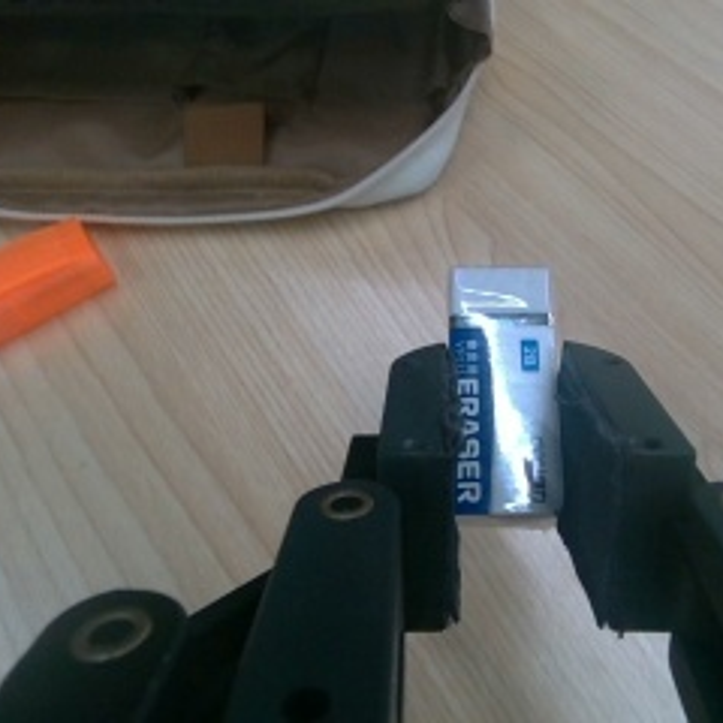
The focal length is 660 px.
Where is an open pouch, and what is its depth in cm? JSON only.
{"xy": [158, 106], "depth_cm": 21.8}
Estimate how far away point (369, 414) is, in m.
0.18
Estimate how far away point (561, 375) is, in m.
0.09
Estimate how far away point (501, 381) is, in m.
0.09
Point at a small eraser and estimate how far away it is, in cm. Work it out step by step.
Pixel: (501, 405)
Edges: (502, 268), (508, 515)
Size in the image = sqrt((508 - 502)**2 + (515 - 268)**2) = 247 px
Real size ~ 3.5 cm
Distance = focal length * real size / size in the image = 660 * 3.5 / 247 = 9.4 cm
